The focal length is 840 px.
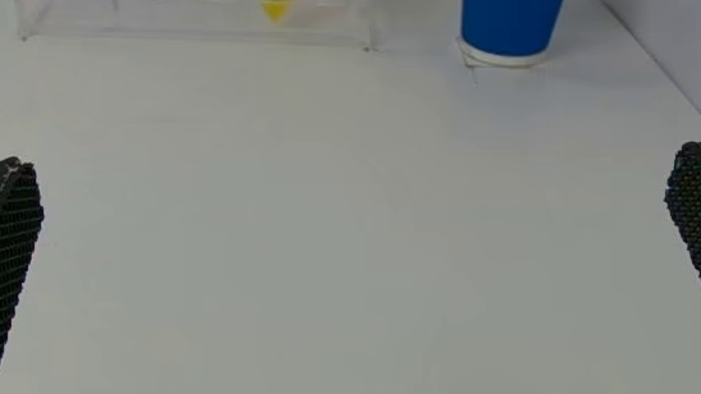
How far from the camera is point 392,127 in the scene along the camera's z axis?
47.6 cm

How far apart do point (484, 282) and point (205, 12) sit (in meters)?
0.285

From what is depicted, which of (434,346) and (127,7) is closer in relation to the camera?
(434,346)

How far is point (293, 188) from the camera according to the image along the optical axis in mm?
415

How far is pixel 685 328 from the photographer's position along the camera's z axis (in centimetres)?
35.2

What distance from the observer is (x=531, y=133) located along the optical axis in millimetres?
484

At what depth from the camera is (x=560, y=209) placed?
0.420 m

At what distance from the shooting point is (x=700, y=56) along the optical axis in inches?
20.81

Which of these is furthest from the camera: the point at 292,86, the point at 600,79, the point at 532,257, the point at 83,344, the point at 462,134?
the point at 600,79

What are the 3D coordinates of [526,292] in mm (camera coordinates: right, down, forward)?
(75, 41, 363)

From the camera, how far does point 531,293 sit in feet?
1.191

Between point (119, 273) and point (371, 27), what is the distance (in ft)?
1.026

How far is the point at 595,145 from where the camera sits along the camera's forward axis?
0.479 meters

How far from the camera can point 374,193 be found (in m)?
0.419

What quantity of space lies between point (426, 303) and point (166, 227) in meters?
0.123

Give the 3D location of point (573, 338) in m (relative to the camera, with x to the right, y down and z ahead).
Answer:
(0.089, 0.057, 0.342)

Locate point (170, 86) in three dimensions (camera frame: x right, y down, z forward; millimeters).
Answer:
(-109, -67, 498)

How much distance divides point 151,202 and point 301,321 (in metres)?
0.108

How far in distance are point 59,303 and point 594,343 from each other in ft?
0.708

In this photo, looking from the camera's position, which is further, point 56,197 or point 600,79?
point 600,79

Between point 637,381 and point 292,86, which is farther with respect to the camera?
point 292,86

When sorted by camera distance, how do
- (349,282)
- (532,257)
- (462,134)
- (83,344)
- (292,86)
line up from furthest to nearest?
(292,86)
(462,134)
(532,257)
(349,282)
(83,344)

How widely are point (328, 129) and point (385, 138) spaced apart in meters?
0.032
